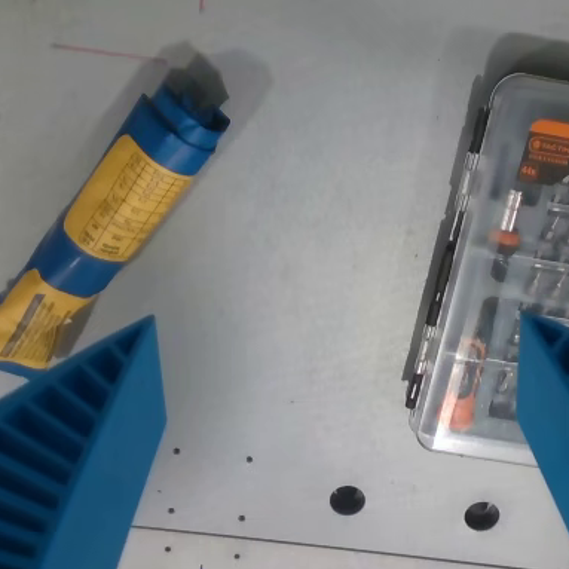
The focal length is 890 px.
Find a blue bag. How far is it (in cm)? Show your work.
Position in the image: (106, 231)
Edges: (73, 199), (138, 250)
Size in pixels = sqrt((138 - 73)**2 + (250 - 199)**2) = 83 px
Actual size ~ 3.3 cm
Depth = focal length * actual size / size in pixels = 890 * 3.3 / 83 = 35.4 cm
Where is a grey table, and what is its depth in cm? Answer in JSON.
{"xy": [312, 183], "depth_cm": 39.0}
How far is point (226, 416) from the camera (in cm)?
44.5
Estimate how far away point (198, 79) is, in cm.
37.0
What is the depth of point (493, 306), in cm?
40.1
